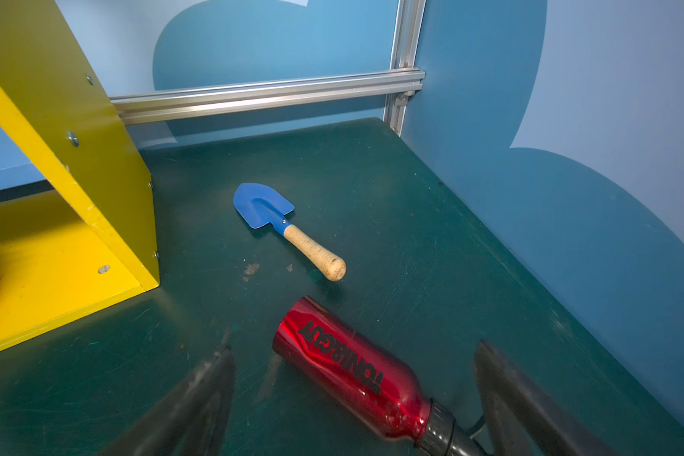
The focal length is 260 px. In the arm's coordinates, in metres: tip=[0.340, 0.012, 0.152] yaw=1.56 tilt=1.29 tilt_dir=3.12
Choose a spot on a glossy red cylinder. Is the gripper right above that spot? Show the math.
Glossy red cylinder: pixel (360, 374)
Going straight down, the gripper lands at: (339, 431)
Offset right in the picture ~ 0.014 m
Offset up in the picture ~ 0.022 m
Picture right, in the arm's axes = (cos(yaw), sin(yaw)) = (cos(1.56), sin(1.56)) = (0.011, 1.000)
Picture up, in the arm's axes = (-sin(yaw), cos(yaw)) = (-1.000, 0.011)
Move = offset right * picture right + offset up * picture up = 0.014 * (0.011, 1.000) + 0.022 * (-1.000, 0.011) = (-0.022, 0.014) m
Target = tip + move = (0.340, 0.012) + (-0.022, 0.014) = (0.318, 0.026) m
Length of the move = sqrt((-0.022)**2 + 0.014**2) = 0.026 m
Lined up (within 0.02 m)? 0.026 >= 0.02, so no
